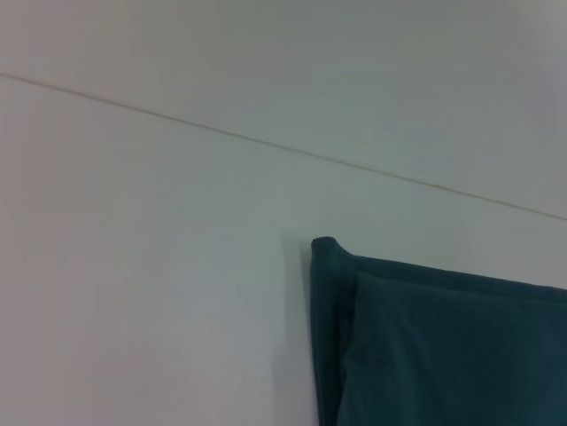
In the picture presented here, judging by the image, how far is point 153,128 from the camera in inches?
12.48

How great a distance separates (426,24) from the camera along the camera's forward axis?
0.552 m

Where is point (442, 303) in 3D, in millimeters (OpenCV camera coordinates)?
(87, 46, 285)

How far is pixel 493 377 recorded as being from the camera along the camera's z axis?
26.7 centimetres

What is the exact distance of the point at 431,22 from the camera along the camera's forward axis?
56.0 centimetres

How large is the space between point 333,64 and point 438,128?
98mm

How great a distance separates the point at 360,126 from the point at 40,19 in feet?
0.735

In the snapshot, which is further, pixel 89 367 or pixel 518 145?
pixel 518 145

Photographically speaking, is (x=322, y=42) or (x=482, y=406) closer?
(x=482, y=406)

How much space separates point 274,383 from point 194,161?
13.6cm

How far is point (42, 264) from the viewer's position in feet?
0.777

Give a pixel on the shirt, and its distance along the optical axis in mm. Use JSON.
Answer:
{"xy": [443, 347], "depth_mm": 269}

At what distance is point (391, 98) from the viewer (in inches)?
16.98

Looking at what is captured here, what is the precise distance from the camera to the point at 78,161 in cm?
28.1

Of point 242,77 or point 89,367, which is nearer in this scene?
point 89,367

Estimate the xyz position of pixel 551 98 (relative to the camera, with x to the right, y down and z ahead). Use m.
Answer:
(0.267, -0.115, 0.532)

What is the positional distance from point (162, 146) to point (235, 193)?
0.050 m

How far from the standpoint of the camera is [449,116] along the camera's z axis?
0.443 m
